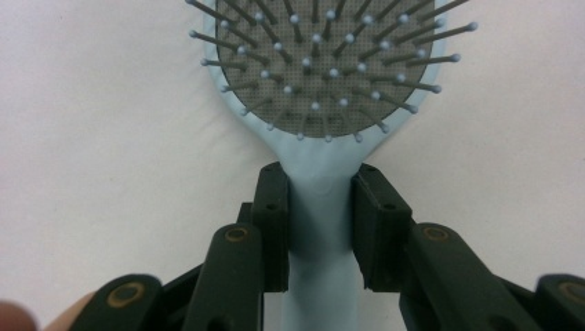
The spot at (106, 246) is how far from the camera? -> 11.8 centimetres
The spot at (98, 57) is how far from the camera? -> 11.0 centimetres
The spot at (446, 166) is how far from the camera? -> 11.5 centimetres
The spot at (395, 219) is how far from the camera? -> 7.2 centimetres
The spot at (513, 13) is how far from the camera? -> 10.9 centimetres
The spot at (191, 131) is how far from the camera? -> 11.3 centimetres
